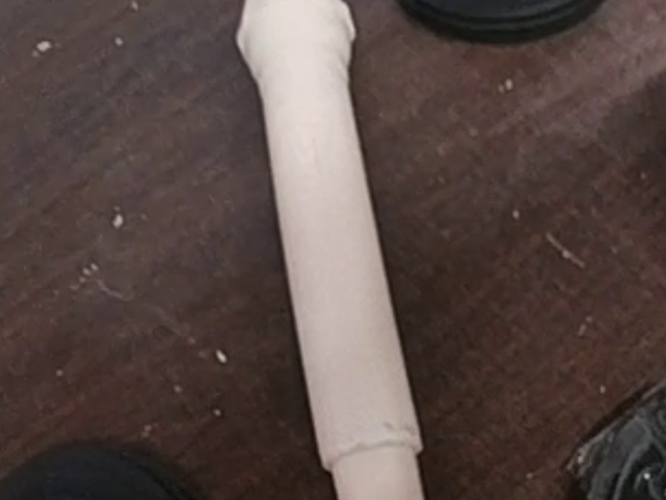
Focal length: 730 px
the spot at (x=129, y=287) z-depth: 12 in
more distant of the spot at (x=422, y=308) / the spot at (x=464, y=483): the spot at (x=422, y=308)
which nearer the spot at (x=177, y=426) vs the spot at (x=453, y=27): the spot at (x=177, y=426)
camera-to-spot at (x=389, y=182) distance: 11 in
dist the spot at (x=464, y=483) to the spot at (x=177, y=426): 4 in
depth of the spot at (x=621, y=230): 10 in
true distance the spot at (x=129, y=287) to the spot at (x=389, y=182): 4 in
